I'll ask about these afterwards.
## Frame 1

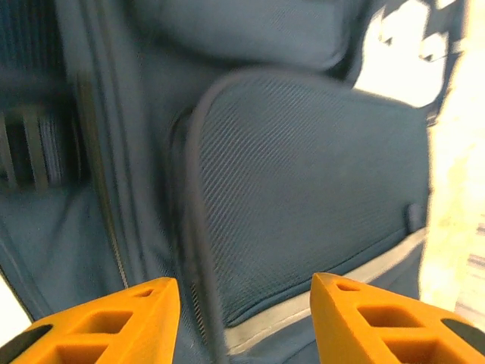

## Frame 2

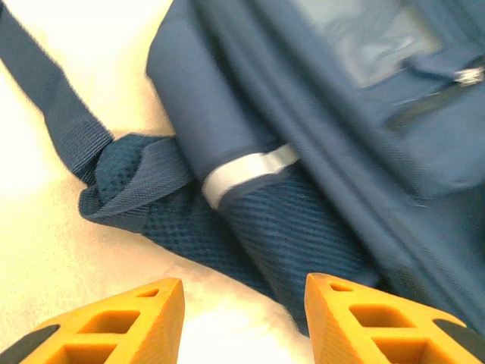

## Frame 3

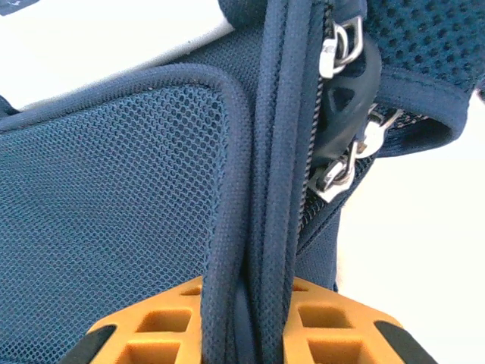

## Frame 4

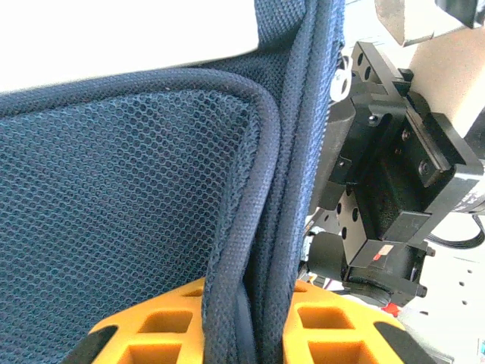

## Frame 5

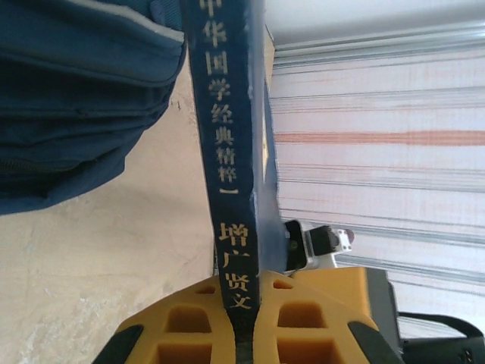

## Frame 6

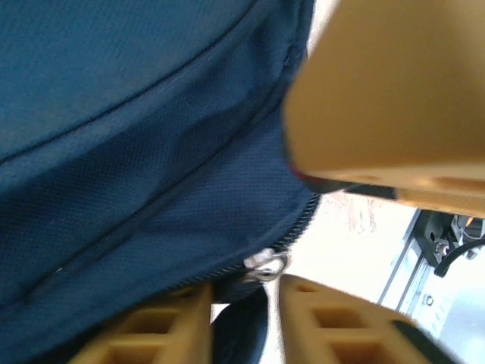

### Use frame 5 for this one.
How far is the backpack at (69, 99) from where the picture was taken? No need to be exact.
20 centimeters

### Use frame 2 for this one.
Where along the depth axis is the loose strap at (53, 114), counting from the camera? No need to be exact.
15 centimeters

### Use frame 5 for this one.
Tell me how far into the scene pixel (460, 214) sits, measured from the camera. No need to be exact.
62 centimeters

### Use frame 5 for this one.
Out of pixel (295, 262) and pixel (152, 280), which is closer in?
pixel (295, 262)

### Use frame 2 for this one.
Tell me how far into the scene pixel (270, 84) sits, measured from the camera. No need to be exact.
13 centimeters

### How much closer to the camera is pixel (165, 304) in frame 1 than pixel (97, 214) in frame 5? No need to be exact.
21 centimeters

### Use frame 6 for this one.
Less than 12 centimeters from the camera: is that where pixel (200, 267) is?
yes

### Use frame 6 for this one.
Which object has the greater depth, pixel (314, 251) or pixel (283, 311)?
pixel (314, 251)

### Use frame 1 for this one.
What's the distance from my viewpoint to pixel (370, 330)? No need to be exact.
6 centimeters

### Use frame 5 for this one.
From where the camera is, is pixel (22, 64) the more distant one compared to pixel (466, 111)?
no

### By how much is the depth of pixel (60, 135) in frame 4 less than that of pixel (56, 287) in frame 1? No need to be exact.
6 centimeters

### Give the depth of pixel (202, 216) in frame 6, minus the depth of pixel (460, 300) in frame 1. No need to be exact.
-60 centimeters

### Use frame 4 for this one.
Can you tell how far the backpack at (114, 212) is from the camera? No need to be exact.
11 centimeters

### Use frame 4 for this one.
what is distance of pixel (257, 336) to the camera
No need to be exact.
7 centimeters

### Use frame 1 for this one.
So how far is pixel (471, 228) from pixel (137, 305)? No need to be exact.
71 centimeters

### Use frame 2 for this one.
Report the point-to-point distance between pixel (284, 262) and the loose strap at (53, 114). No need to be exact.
14 centimeters

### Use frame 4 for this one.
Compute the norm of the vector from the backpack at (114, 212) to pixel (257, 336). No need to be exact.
8 centimeters

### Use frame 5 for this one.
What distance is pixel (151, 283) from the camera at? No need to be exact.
37 centimeters

